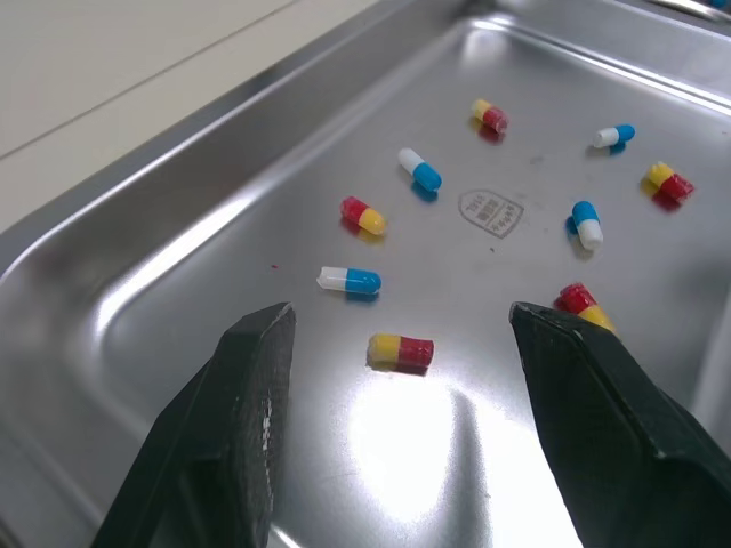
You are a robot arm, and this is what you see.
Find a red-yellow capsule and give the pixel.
(401, 351)
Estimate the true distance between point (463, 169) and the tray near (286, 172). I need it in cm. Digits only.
7.0
